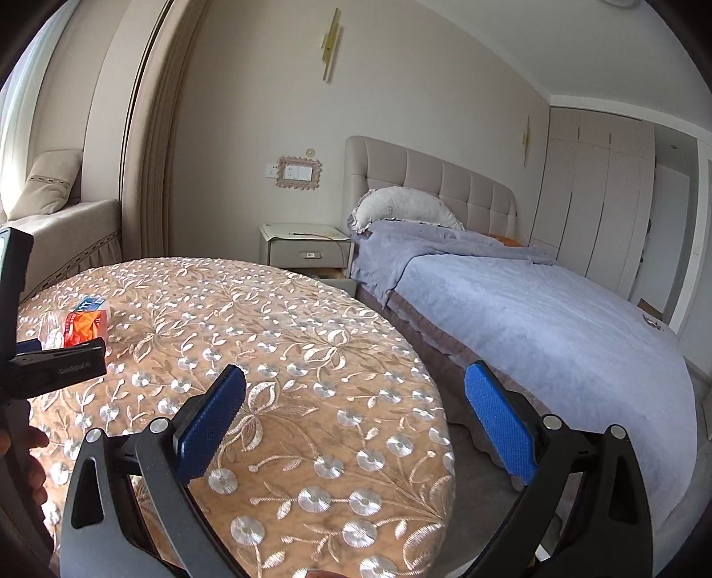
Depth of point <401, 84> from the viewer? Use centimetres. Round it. 151cm
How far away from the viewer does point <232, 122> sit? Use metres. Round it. 1.22m
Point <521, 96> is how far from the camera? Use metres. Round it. 1.97m
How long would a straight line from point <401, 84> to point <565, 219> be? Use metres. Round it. 2.39m
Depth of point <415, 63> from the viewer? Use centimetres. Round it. 146cm
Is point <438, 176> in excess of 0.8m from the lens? Yes
